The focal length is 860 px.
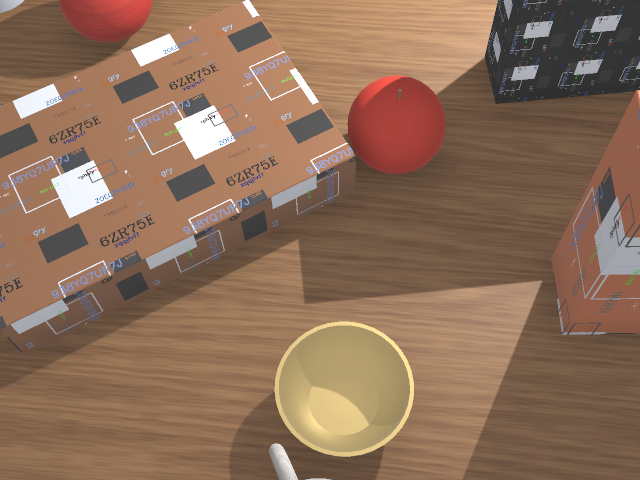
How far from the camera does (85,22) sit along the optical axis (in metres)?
0.768

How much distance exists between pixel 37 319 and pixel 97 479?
0.413 feet

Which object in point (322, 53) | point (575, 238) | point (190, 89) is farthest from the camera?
point (322, 53)

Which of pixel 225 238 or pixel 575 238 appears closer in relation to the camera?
pixel 575 238

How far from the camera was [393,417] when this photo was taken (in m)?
0.631

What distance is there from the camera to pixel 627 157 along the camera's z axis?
0.522 m

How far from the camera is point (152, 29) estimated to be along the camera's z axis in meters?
0.825

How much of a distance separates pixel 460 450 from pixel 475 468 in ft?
0.054

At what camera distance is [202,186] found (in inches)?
26.71

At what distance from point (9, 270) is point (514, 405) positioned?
393mm

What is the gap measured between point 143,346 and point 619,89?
47.3 centimetres

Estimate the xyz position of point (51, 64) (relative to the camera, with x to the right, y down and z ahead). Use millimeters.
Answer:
(-251, -164, 808)

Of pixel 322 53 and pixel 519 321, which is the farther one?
pixel 322 53

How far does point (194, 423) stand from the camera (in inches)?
25.59

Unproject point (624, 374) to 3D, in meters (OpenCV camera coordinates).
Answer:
(0.233, 0.103, 0.662)

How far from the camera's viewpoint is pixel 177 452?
0.640m

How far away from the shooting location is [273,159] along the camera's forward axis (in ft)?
2.260
